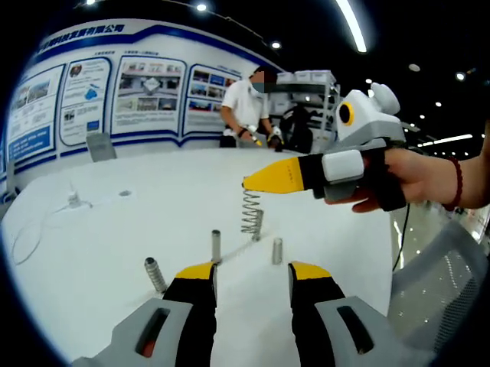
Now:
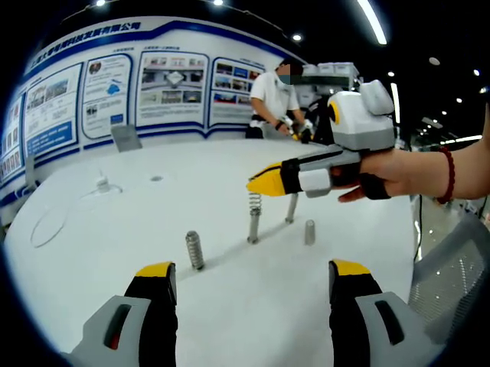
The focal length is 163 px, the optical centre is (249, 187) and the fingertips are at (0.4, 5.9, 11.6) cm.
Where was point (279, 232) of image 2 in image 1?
[245, 252]
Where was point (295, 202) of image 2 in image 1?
[261, 221]
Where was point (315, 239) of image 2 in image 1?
[283, 258]
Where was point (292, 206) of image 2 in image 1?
[258, 224]
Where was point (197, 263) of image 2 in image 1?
[160, 287]
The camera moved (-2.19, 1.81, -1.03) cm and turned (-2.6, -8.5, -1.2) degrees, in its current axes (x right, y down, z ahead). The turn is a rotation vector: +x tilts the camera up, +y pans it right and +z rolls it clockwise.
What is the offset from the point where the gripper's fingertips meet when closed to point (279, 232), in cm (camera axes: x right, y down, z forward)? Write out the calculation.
In image 1: (245, 252)
Lens distortion: too large to triangulate
Depth by eye ~ 26.2 cm
Right of the camera ~ 5.1 cm
Down from the camera ~ 7.6 cm
From the fingertips = (right, down, depth) - fingertips = (5.1, 7.6, 26.2) - (0.4, 5.9, 11.6) = (4.7, 1.7, 14.6) cm
Would the fingertips close on that exact spot? no
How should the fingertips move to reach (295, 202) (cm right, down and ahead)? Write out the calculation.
In image 1: (261, 221)
Lens distortion: small
Corrected for the turn = (261, 221) rotated by (2.6, 8.5, 1.2) degrees = (285, 214)
Shift in y = 214 - 202 = 12 px
Pixels from centre = 214 - 187 = 27 px
Depth = (focal length * move down - pixels from centre * move ahead) / shift = (163 * 1.81 - 27 * (-1.03)) / 12 = (295.03 - (-27.81)) / 12 = 322.84 / 12 = 26.9 cm
Right of the camera ~ 7.9 cm
Down from the camera ~ 2.6 cm
From the fingertips = (right, down, depth) - fingertips = (7.9, 2.6, 26.9) - (0.4, 5.9, 11.6) = (7.5, -3.3, 15.3) cm
Would the fingertips close on that exact spot? no
